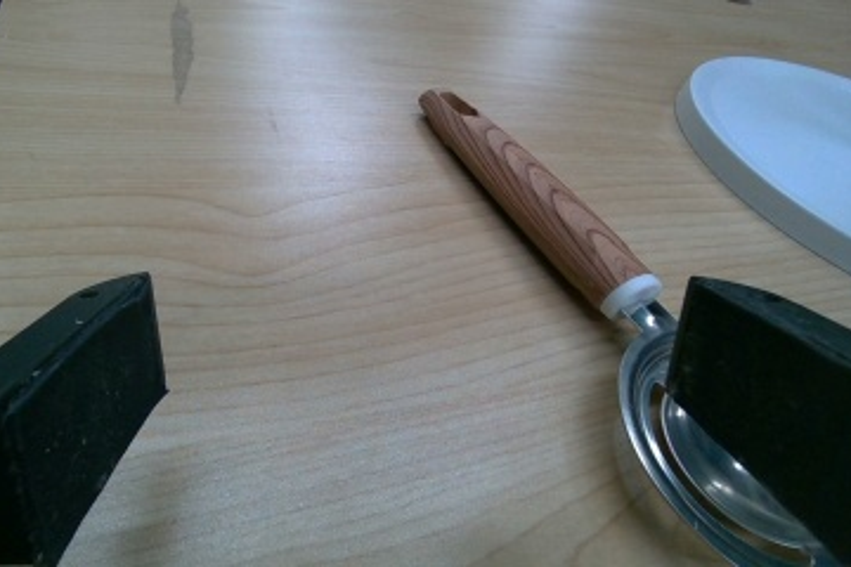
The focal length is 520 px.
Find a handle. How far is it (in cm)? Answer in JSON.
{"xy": [566, 230], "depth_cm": 16.3}
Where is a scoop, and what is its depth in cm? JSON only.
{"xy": [717, 497], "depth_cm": 9.8}
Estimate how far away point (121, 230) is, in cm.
15.2
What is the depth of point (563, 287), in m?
0.17
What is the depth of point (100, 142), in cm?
17.5
